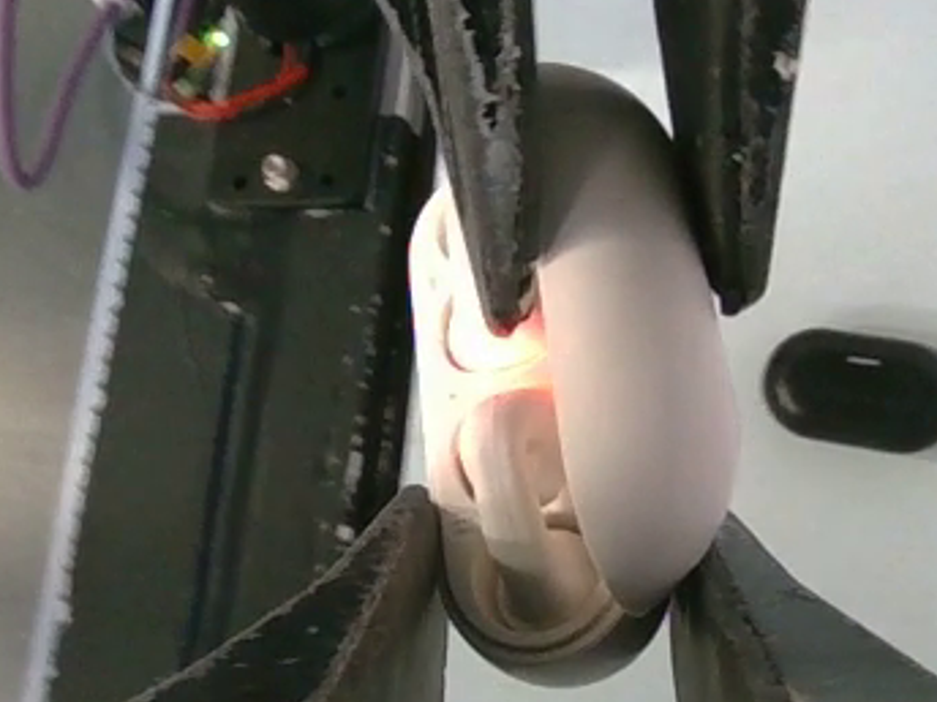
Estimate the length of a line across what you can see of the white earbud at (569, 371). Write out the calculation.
Physical size ≈ 5.3 cm
Edges: (529, 132), (618, 664)
Size in pixels = √((618 - 529)² + (664 - 132)²) = 539 px
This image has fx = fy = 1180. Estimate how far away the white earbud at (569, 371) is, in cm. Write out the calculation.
Distance from the camera = focal length · physical size / size in pixels = 1180 · 5.3 / 539 = 11.6 cm
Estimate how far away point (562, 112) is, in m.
0.125
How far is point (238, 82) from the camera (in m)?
0.502
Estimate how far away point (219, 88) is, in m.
0.509
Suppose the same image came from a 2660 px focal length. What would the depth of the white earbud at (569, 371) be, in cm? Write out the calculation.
Distance from the camera = focal length · physical size / size in pixels = 2660 · 5.3 / 539 = 26.2 cm
